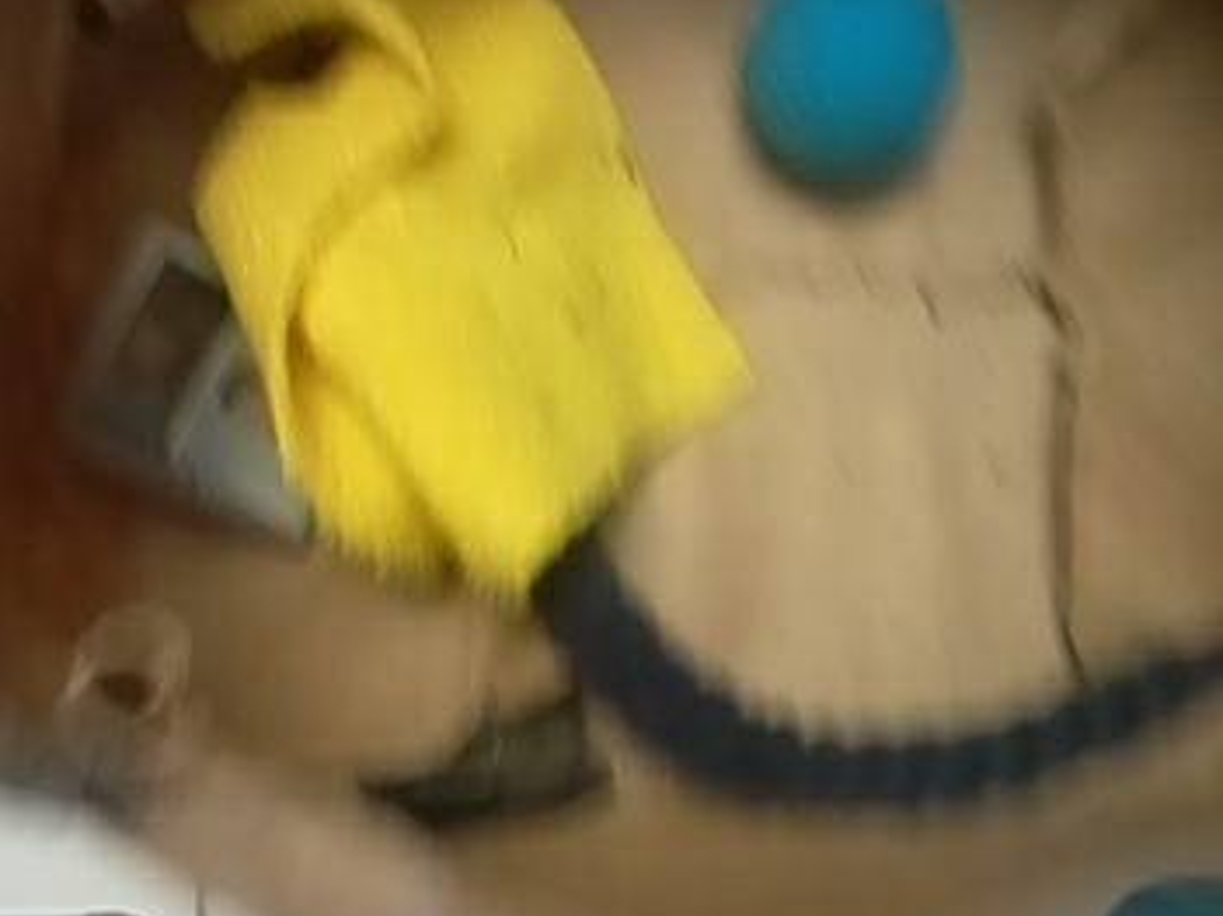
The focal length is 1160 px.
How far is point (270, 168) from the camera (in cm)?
20.5
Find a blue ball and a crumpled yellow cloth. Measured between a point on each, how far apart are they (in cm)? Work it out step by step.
Blue ball: pixel (848, 57), depth: about 22.1 cm
Crumpled yellow cloth: pixel (440, 259), depth: about 21.3 cm
Difference in the image plane: about 8.9 cm
Depth difference = 22.1 - 21.3 = 0.8 cm
Distance = sqrt(difference in the image plane^2 + depth difference^2) = sqrt(8.9^2 + 0.8^2) = 8.9 cm
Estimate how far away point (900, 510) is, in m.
0.240
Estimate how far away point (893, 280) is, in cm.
24.3
